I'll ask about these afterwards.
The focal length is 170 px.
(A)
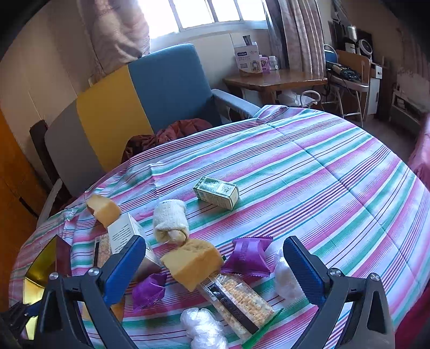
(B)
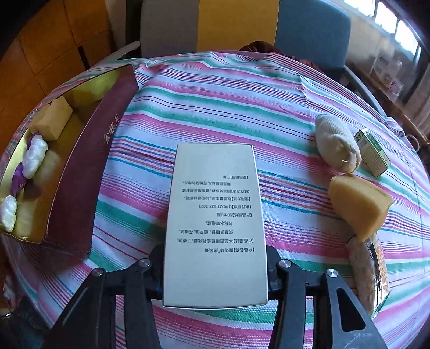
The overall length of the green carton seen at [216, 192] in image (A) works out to 77 millimetres.
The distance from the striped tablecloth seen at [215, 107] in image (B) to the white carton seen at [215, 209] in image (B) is 165 millimetres.
